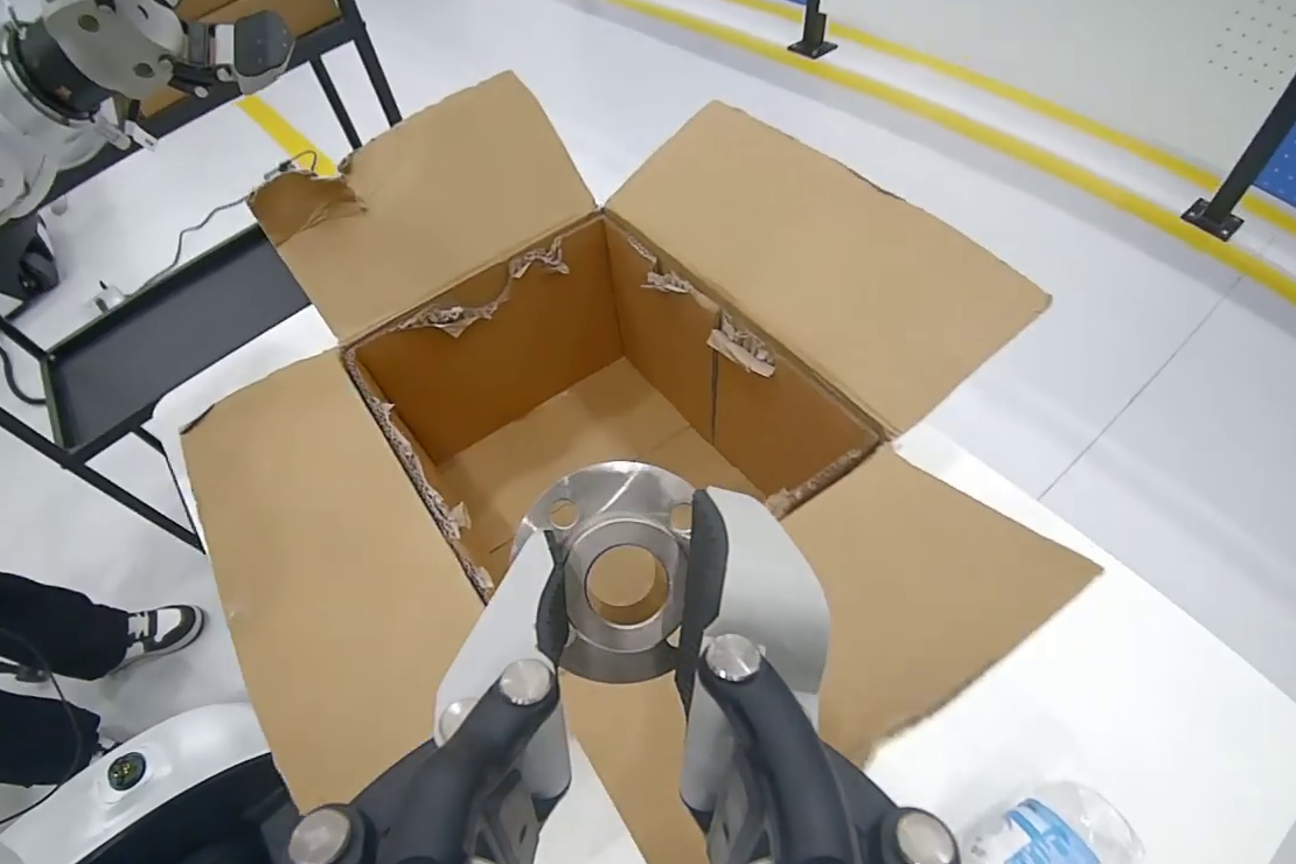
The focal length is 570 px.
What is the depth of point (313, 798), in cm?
25.0
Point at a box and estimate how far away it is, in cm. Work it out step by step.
Pixel: (753, 316)
Opposite edges: (187, 458), (942, 396)
Size in the image = sqrt((942 - 187)^2 + (458 - 396)^2) = 758 px
Real size ≈ 47.0 cm
Depth = focal length * real size / size in the image = 570 * 47.0 / 758 = 35.3 cm
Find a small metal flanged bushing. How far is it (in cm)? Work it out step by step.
Pixel: (598, 509)
Opposite edges: (588, 677), (608, 463)
Size in the image = sqrt((608 - 588)^2 + (677 - 463)^2) = 215 px
Real size ≈ 4.8 cm
Depth = focal length * real size / size in the image = 570 * 4.8 / 215 = 12.7 cm
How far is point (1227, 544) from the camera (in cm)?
105.3
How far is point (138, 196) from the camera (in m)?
1.845
